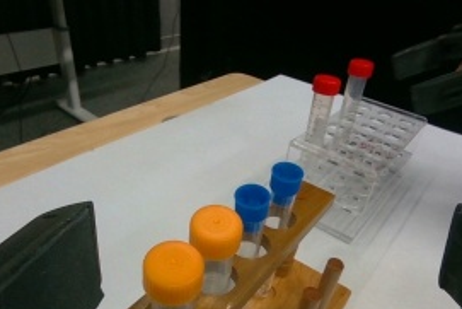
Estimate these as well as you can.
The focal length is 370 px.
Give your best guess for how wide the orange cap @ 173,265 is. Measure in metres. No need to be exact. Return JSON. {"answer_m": 0.02}
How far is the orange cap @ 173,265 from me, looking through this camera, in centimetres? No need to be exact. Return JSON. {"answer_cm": 12}
